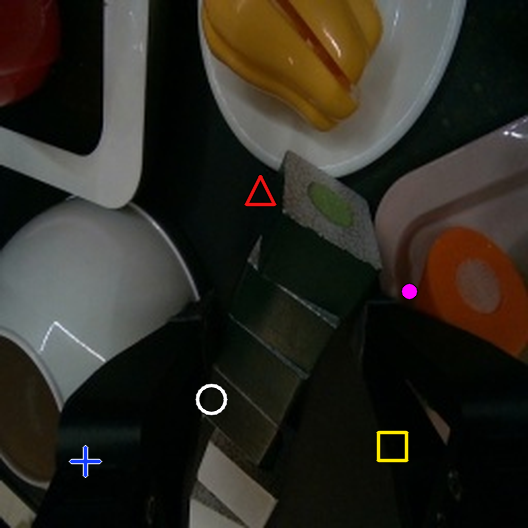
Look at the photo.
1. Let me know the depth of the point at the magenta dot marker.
about 5 inches
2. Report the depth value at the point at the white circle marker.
about 5 inches
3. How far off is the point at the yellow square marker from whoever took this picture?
about 4 inches
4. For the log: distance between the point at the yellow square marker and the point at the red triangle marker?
about 4 inches
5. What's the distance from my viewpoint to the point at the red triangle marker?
about 6 inches
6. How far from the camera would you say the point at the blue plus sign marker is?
about 3 inches
